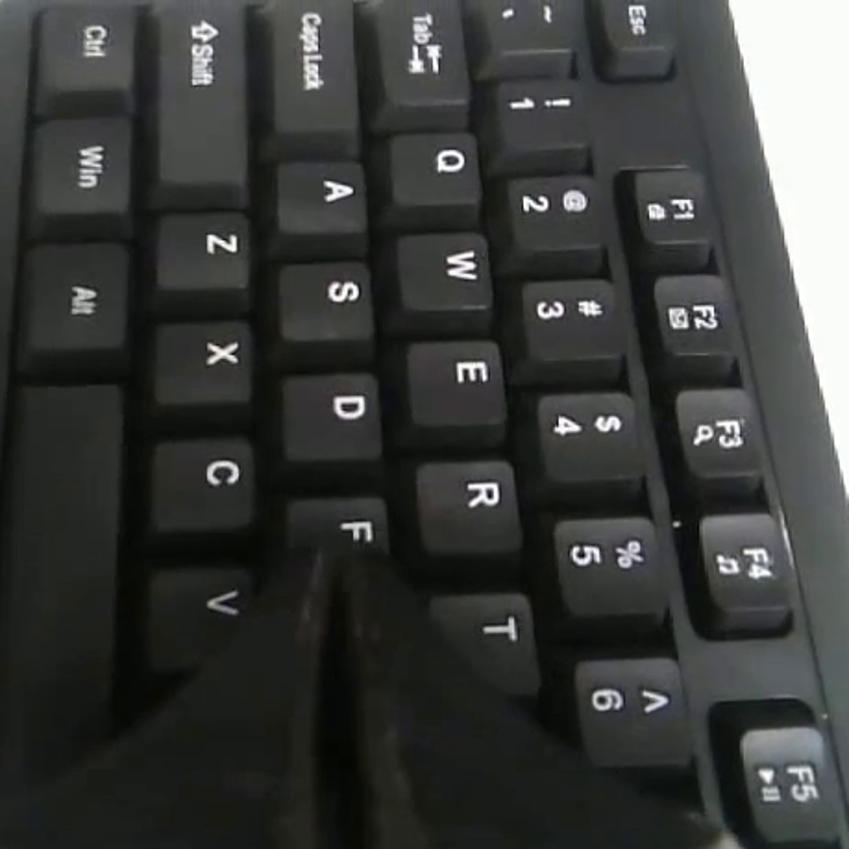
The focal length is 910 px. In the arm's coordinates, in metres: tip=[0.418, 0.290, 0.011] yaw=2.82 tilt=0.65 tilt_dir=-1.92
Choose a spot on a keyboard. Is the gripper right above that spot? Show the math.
Keyboard: pixel (417, 282)
Where the gripper would land: (331, 663)
Gap right in the image ≈ 0.012 m
Gap up in the image ≈ 0.058 m
Image right, in the arm's axes = (cos(yaw), sin(yaw)) = (cos(2.82), sin(2.82)) = (-0.949, 0.316)
Image up, in the arm's axes = (-sin(yaw), cos(yaw)) = (-0.316, -0.949)
Move = gap right × image right + gap up × image up = 0.012 × (-0.949, 0.316) + 0.058 × (-0.316, -0.949) = (-0.030, -0.051) m
New position = tip + move = (0.418, 0.290) + (-0.030, -0.051) = (0.388, 0.239) m
Length of the move = √((-0.030)² + (-0.051)²) = 0.059 m
Lined up (within 0.02 m)? 0.059 ≥ 0.02, so no
